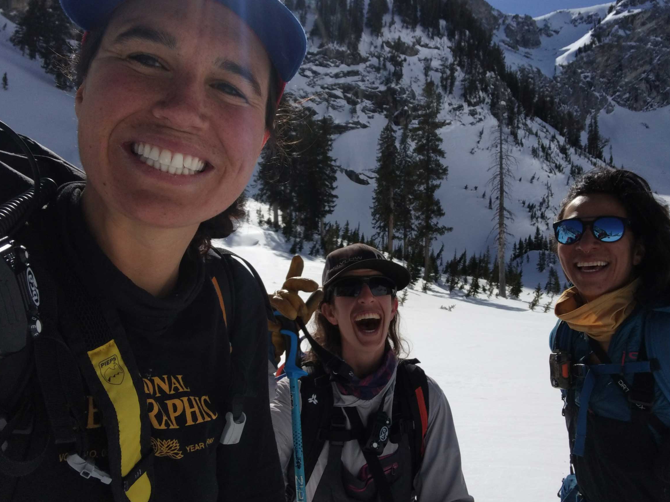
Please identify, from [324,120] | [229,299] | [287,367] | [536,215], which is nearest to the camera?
[229,299]

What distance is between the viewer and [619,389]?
6.63ft

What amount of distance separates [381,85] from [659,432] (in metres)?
67.6

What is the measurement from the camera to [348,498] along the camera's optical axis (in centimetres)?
199

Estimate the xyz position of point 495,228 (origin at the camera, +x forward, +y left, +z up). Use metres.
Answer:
(24.67, -9.67, 1.37)

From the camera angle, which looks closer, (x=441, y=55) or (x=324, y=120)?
(x=324, y=120)

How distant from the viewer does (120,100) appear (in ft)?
3.74

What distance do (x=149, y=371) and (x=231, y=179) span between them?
0.60m

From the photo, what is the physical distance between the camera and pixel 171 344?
1.28 m

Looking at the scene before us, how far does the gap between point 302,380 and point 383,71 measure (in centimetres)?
7120

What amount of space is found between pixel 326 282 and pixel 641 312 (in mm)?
1761

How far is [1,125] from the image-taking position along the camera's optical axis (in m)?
1.21

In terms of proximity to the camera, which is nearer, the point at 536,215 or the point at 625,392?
the point at 625,392

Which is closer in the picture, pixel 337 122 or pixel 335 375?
pixel 335 375

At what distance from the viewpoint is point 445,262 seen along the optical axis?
38.4 m

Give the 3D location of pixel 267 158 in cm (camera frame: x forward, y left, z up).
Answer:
(299, 46, 64)

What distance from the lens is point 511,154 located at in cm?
5243

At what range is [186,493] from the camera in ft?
4.13

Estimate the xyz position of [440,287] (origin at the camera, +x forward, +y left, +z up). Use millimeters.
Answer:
(19843, -5106, -1738)

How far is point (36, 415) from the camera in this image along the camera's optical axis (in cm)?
94

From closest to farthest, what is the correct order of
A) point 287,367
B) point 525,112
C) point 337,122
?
1. point 287,367
2. point 337,122
3. point 525,112

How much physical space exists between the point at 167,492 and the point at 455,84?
73.5 meters

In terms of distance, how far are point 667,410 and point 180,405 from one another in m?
2.13
